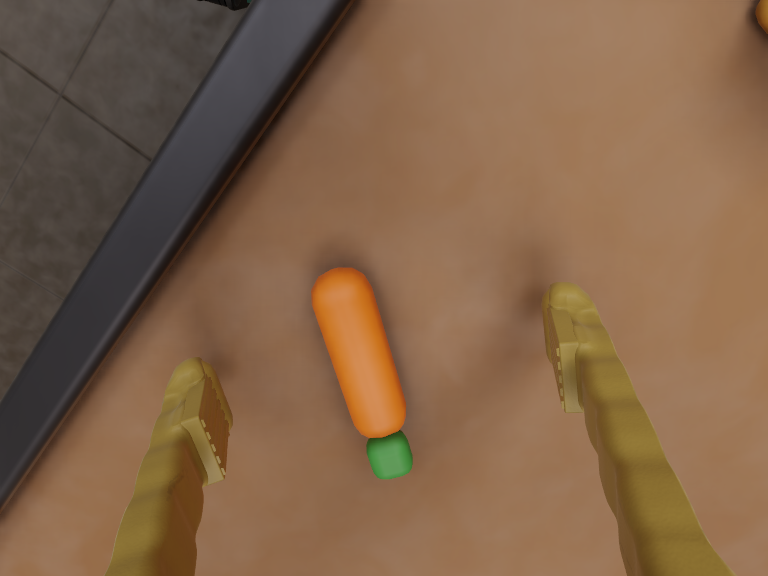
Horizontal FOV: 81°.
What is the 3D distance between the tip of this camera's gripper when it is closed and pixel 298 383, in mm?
47

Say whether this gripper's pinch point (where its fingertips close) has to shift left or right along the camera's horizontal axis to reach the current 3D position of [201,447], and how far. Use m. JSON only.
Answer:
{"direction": "left", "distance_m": 0.056}

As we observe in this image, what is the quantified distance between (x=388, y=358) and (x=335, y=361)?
0.021 meters

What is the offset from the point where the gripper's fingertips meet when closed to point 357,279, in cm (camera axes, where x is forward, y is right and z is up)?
(-1.0, -0.9, 3.0)

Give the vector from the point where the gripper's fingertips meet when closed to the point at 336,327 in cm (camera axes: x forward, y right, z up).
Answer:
(-1.0, -1.6, 1.2)

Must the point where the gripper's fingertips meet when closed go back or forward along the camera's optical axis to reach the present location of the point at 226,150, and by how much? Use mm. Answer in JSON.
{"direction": "back", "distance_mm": 24}

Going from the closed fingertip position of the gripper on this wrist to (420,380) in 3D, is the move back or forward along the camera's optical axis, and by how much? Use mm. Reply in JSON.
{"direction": "forward", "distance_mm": 25}

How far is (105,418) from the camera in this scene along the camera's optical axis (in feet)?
0.660

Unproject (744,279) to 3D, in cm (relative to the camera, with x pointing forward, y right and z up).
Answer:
(18.9, 15.2, 0.4)

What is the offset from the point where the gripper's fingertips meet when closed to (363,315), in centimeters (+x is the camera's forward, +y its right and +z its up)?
(-1.0, -0.6, 1.6)

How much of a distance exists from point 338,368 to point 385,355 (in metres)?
0.019

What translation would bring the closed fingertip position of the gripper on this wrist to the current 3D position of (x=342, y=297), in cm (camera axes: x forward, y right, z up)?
(-1.4, -1.4, 2.3)

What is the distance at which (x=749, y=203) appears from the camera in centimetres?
17.8

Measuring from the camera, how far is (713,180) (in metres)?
0.174

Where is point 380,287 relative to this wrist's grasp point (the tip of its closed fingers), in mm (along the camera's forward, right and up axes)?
(10, 0, 27)

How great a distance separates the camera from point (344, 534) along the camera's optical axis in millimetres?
229

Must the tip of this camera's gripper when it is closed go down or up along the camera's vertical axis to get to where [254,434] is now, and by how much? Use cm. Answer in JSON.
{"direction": "down", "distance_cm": 4.1}

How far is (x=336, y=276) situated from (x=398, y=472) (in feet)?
0.280

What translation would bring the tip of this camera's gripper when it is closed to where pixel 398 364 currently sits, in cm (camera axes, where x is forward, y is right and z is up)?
(2.2, 0.7, -0.7)

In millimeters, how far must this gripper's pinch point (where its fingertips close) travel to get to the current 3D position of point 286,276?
50
